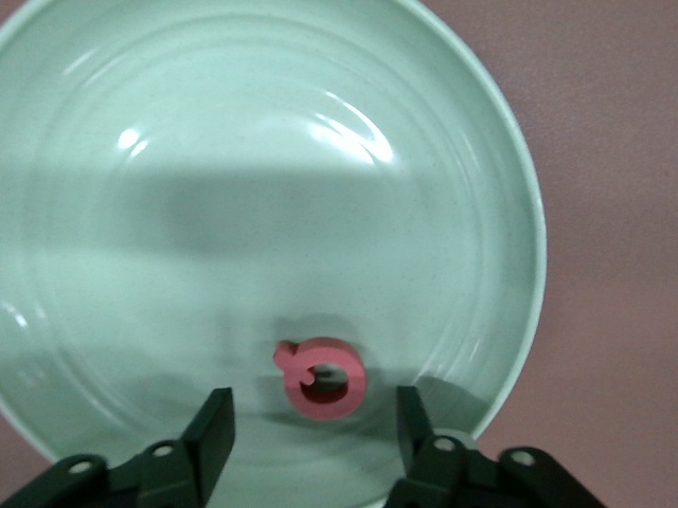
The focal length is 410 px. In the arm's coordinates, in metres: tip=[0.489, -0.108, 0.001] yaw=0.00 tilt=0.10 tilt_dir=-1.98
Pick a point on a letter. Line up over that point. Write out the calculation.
Letter: pixel (323, 380)
Going straight down, the gripper lands at: (314, 404)
Error right in the image ≈ 0.004 m
Error up in the image ≈ 0.011 m
Image right, in the arm's axes = (cos(yaw), sin(yaw)) = (cos(0.00), sin(0.00)) = (1.000, 0.000)
Image up, in the arm's axes = (-sin(yaw), cos(yaw)) = (0.000, 1.000)
Move = error right × image right + error up × image up = 0.004 × (1.000, 0.000) + 0.011 × (0.000, 1.000) = (0.004, 0.011) m
New position = tip + move = (0.489, -0.108) + (0.004, 0.011) = (0.493, -0.097) m
Length of the move = √(0.004² + 0.011²) = 0.012 m
Lined up to begin with (within 0.02 m)? 0.012 < 0.02, so yes
